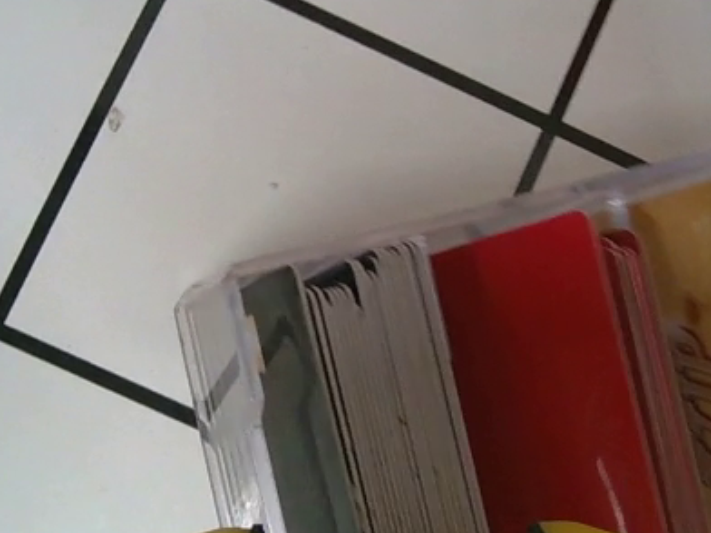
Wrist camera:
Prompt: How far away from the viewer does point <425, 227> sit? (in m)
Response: 0.172 m

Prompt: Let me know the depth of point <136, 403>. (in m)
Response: 0.165 m

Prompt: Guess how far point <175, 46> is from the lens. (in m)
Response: 0.175 m

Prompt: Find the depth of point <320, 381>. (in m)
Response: 0.111 m

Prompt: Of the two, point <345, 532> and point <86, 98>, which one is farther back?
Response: point <86, 98>

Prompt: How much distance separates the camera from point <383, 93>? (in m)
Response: 0.176 m

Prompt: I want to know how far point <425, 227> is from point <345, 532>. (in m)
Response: 0.083 m

